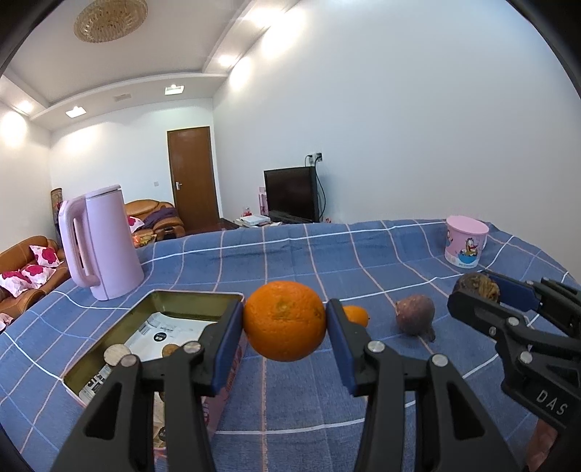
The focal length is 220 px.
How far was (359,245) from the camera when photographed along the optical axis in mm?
429

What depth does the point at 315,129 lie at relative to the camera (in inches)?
63.63

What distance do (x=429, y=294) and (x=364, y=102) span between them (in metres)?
1.39

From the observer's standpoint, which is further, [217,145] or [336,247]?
[217,145]

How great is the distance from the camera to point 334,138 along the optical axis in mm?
1483

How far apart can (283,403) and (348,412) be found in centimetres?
5.6

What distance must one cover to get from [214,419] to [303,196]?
172.4 cm

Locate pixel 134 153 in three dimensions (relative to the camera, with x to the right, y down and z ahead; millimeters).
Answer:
(-2772, -1762, 3136)

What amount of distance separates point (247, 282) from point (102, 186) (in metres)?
4.30

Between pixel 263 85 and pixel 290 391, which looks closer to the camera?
pixel 290 391

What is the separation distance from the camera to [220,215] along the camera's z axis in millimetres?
4418

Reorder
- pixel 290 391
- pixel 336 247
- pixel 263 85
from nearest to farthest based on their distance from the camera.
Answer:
pixel 290 391 < pixel 336 247 < pixel 263 85

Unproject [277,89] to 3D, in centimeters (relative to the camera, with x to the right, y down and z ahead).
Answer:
(-6.5, -163.7, 187.0)

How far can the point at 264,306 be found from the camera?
0.11 metres

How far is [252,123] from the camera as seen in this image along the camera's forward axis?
2.49 meters

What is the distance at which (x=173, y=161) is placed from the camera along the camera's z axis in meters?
3.61

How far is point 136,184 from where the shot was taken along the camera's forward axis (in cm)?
331.3

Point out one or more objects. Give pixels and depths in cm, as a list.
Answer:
- blue checked cloth [326,261]: 41.6 cm
- open tin [152,326]: 25.5 cm
- orange [285,320]: 10.2 cm
- purple fruit [415,314]: 20.0 cm
- pink kettle [101,243]: 31.1 cm
